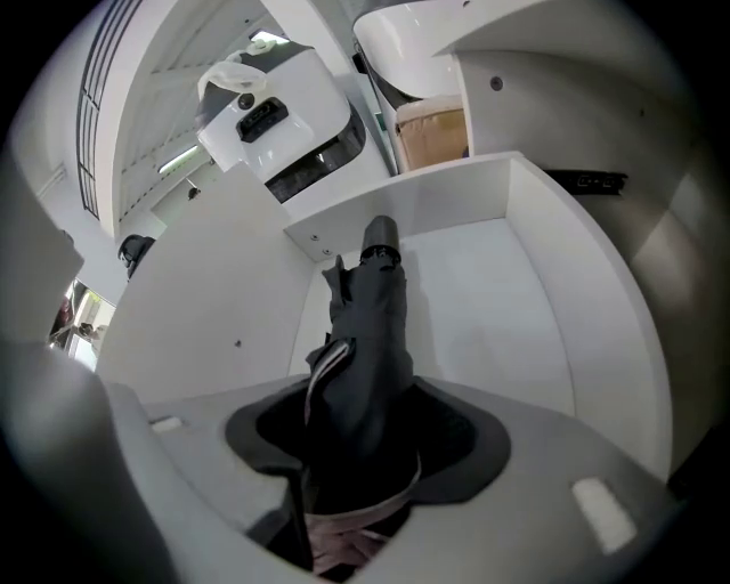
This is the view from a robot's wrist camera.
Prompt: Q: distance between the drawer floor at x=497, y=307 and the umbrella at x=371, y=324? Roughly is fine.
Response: 134 mm

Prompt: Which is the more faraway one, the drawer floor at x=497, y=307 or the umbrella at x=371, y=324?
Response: the drawer floor

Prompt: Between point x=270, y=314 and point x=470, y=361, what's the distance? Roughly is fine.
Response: 226 mm

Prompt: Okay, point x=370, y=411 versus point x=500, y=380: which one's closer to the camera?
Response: point x=370, y=411

